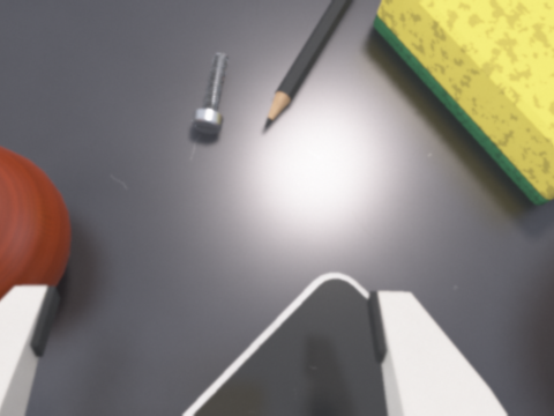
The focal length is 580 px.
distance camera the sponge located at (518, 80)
19.8 centimetres

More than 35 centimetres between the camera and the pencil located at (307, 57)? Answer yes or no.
no

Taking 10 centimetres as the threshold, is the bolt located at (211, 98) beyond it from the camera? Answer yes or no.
yes

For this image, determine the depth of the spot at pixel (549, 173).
20.3 centimetres

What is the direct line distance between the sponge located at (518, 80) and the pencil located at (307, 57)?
7.5 centimetres

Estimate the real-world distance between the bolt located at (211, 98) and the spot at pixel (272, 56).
3.5 centimetres

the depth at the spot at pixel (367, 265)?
20.7 centimetres

